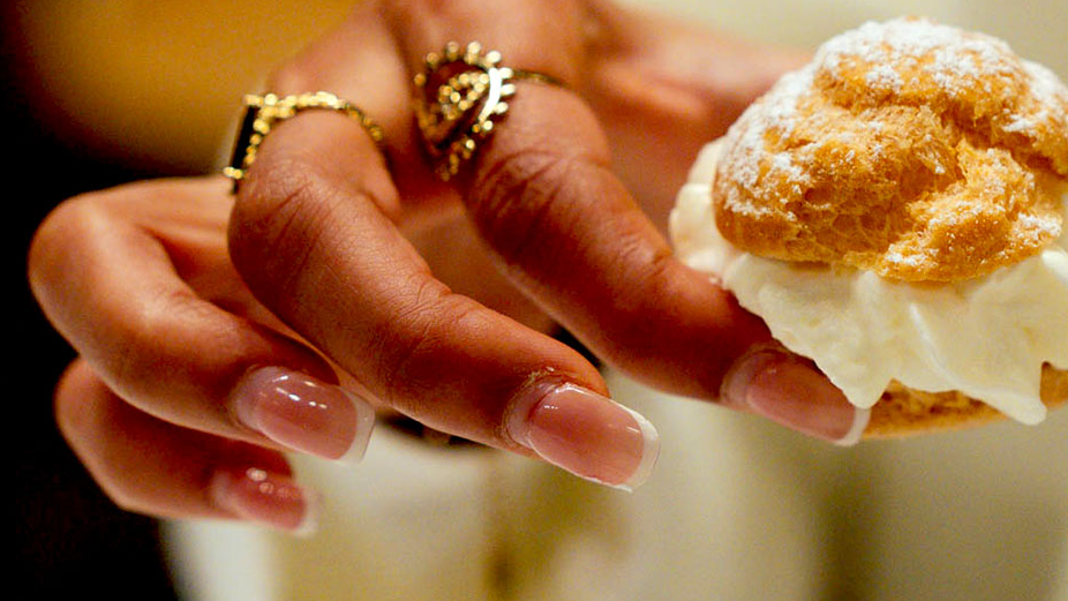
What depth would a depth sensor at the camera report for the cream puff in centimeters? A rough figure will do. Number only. 19
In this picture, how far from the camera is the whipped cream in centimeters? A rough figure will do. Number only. 19
